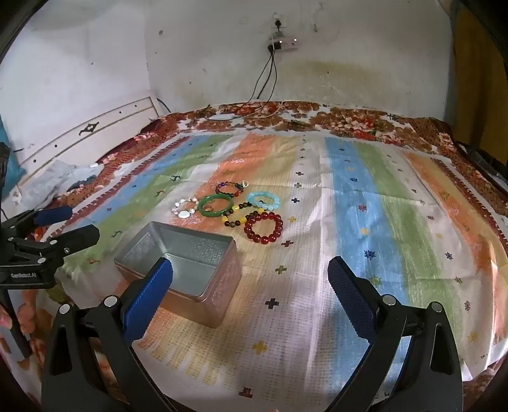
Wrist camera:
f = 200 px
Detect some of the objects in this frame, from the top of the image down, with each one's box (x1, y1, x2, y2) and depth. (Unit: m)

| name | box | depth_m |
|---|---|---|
| dark multicolored bead bracelet | [215, 182, 244, 198] | 0.448 |
| light blue bead bracelet | [247, 191, 280, 211] | 0.380 |
| white bead bracelet | [171, 197, 199, 219] | 0.373 |
| yellow and black bracelet | [221, 202, 253, 228] | 0.353 |
| red bead bracelet | [244, 211, 283, 244] | 0.357 |
| metal rectangular tin | [115, 222, 241, 328] | 0.267 |

